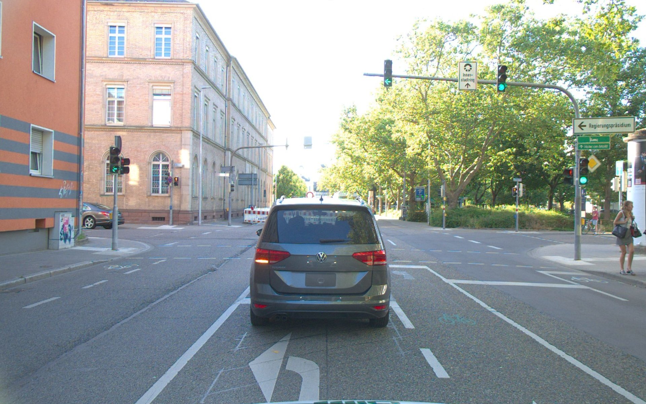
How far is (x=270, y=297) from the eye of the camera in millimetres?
6046

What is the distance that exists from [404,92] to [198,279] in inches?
1205

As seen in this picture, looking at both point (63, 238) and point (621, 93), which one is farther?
point (621, 93)

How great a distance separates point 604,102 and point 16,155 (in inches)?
1462

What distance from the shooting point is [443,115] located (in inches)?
1688

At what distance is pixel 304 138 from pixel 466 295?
29921mm

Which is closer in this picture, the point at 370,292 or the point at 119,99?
the point at 370,292

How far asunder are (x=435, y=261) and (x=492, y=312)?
7.26m

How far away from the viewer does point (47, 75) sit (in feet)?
53.8

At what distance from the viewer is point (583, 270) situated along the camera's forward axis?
14725mm

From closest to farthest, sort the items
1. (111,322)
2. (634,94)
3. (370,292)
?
(370,292)
(111,322)
(634,94)

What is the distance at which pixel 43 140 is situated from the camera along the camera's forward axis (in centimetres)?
1629

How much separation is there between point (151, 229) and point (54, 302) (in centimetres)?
2105

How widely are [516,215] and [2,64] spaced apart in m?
32.1

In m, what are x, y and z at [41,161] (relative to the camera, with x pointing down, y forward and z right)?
(-1.07, 16.40, -8.65)

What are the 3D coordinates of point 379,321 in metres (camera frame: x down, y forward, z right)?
(1.39, 6.45, 0.61)

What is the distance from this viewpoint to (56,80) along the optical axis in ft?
54.1

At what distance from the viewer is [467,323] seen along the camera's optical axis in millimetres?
7412

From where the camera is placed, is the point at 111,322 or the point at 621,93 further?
the point at 621,93

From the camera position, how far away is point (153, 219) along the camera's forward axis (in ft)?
115

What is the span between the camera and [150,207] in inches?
1381

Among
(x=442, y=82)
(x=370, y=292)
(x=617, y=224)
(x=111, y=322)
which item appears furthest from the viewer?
(x=442, y=82)

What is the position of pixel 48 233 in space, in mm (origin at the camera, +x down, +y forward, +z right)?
(1005, 16490, -8503)
